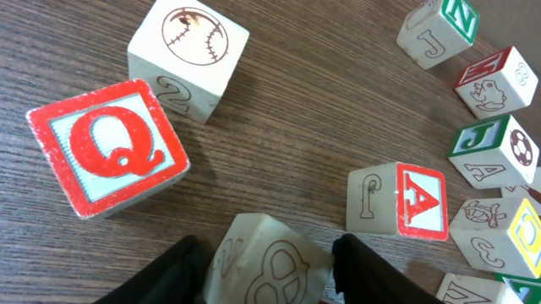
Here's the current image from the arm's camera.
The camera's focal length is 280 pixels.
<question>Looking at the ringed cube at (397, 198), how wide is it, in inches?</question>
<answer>1.1 inches</answer>
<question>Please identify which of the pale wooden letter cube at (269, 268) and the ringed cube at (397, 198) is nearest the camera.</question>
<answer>The pale wooden letter cube</answer>
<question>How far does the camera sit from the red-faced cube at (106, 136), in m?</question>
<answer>0.072 metres</answer>
